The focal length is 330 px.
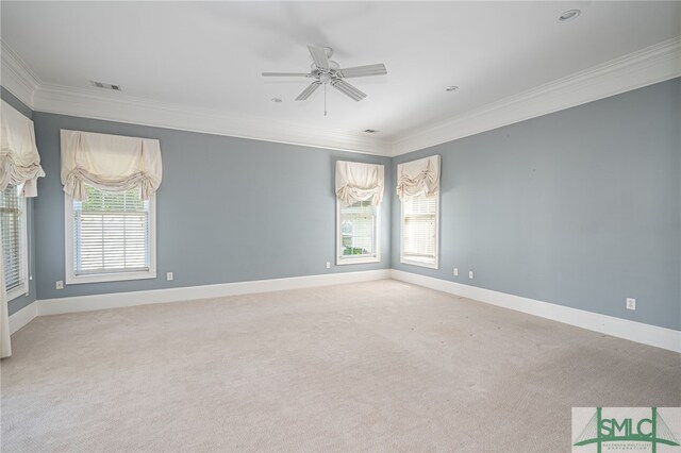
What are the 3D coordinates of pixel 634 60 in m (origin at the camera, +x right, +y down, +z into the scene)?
(2.96, -1.68, 3.29)

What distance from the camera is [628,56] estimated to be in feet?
10.8

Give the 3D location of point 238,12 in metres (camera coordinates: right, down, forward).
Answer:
(-0.82, -1.74, 2.64)

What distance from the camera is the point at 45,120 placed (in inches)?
162

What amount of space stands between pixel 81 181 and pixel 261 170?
7.91ft

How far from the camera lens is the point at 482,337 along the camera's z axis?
3.40m

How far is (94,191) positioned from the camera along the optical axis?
14.4 ft

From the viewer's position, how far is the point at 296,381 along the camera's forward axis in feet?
8.20

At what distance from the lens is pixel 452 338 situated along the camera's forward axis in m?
3.37

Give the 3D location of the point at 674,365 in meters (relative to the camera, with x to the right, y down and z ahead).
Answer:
(2.83, 1.18, 2.77)

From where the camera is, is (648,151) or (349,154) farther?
(349,154)

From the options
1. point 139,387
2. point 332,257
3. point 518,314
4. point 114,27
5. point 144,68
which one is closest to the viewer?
point 139,387

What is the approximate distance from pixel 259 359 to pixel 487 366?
1958mm

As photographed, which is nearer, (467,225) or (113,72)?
(113,72)

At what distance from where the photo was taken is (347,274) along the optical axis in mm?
6277

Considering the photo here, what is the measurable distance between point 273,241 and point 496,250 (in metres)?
3.52

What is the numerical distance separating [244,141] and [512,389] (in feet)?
15.9

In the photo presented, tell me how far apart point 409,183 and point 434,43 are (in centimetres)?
322

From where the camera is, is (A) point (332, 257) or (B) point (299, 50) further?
(A) point (332, 257)

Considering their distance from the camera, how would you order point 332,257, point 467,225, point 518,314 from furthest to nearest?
1. point 332,257
2. point 467,225
3. point 518,314

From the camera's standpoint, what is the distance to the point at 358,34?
2.94 m

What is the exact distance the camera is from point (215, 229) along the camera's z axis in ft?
16.9

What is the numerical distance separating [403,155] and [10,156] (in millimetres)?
5609
